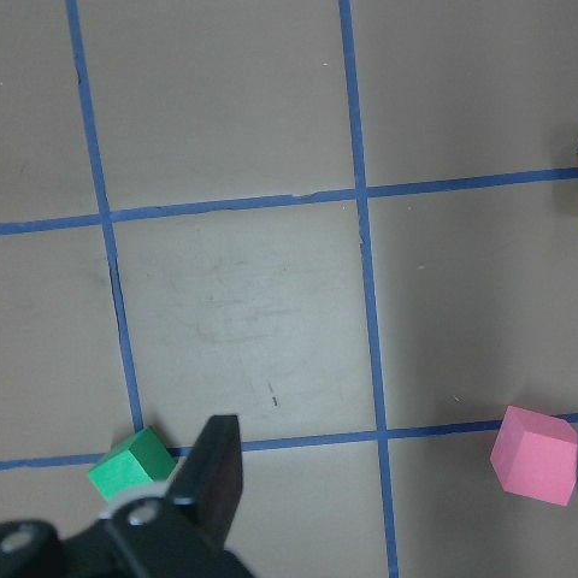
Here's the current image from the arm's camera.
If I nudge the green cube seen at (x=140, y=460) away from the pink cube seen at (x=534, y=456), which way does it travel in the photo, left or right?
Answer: Left.
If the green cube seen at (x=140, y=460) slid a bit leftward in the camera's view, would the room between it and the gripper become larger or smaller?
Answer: Larger.
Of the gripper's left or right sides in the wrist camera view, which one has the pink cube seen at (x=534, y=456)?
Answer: Right.
